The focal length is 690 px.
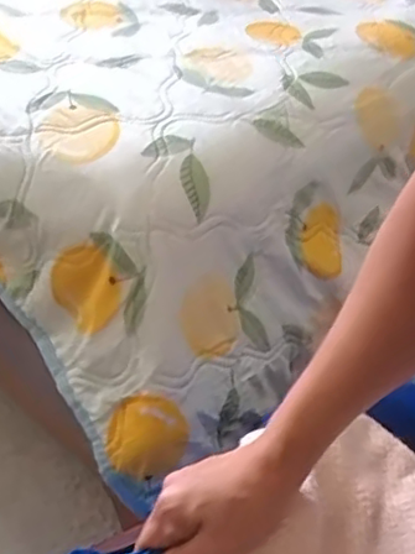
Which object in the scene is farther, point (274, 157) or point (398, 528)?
point (274, 157)

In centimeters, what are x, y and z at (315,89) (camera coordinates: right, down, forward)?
(12.8, -22.4, 80.4)

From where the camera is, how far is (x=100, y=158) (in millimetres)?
693

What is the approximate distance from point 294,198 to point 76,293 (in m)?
0.252

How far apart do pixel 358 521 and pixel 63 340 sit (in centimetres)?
33.6

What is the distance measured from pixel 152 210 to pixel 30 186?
4.95 inches

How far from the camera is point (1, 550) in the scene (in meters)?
0.918

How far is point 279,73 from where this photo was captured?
2.692 ft

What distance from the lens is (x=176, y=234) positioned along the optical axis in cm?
67.7

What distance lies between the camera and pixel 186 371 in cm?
69.3

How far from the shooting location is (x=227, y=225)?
699 mm

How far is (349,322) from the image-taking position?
42.4 centimetres

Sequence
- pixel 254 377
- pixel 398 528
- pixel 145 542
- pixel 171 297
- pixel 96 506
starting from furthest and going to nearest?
pixel 96 506
pixel 254 377
pixel 171 297
pixel 398 528
pixel 145 542

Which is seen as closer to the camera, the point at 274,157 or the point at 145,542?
the point at 145,542

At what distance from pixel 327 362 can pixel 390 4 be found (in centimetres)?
76.3

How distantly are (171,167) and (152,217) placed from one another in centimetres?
5.8

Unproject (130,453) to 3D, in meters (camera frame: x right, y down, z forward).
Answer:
(-0.071, 0.164, 0.681)

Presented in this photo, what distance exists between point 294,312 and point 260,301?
53mm

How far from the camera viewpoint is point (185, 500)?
0.441 m

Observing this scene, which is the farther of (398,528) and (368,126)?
(368,126)

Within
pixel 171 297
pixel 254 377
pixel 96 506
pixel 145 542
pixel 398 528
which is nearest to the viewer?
pixel 145 542

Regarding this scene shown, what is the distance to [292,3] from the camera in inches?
38.73

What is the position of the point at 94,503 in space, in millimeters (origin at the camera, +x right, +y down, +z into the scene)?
(-146, 296, 960)
